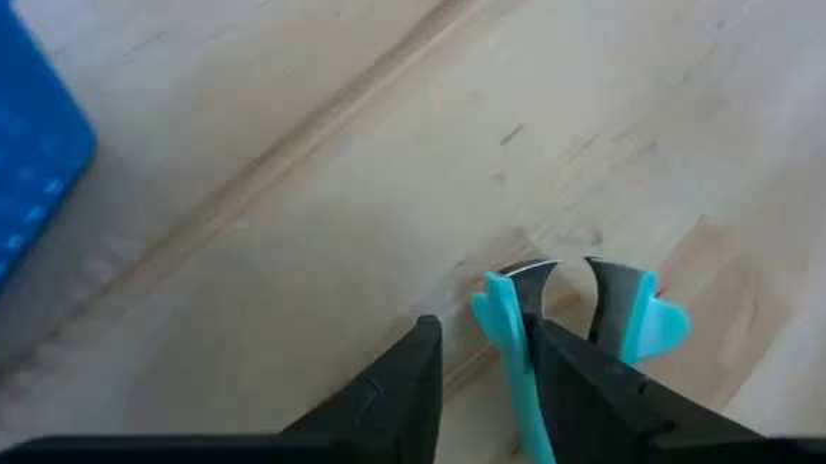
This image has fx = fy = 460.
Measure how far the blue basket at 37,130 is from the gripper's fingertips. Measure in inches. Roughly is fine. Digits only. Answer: 4
